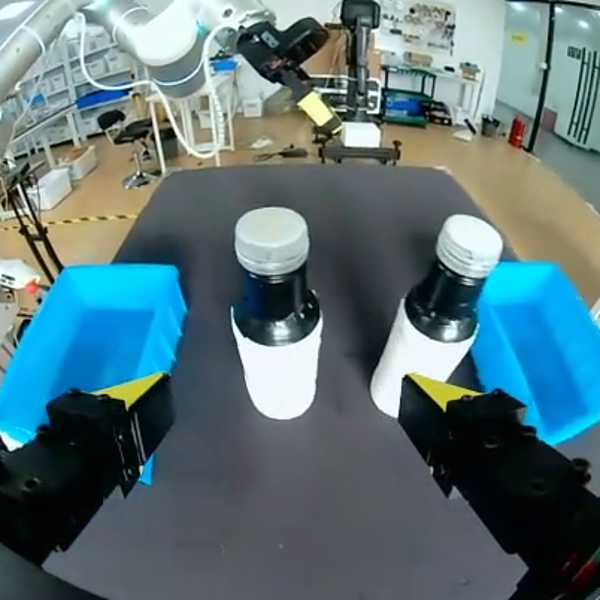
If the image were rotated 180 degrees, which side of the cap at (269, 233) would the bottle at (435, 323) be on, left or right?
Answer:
Left
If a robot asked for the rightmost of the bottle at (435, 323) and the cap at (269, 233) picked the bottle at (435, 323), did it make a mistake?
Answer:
No
